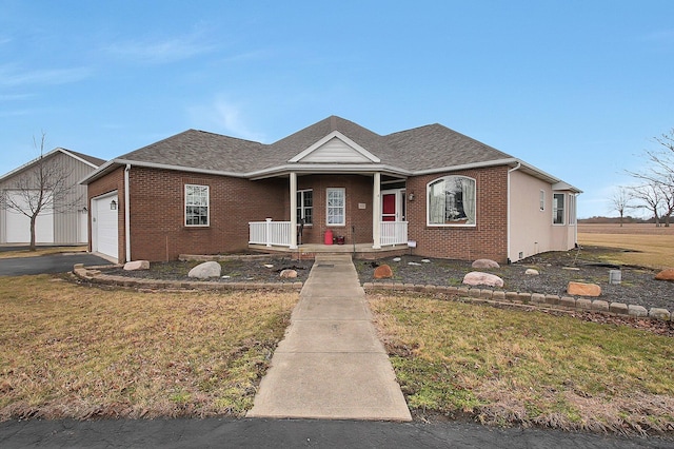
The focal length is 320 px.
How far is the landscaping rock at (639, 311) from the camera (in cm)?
529.7
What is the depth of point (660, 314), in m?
5.188
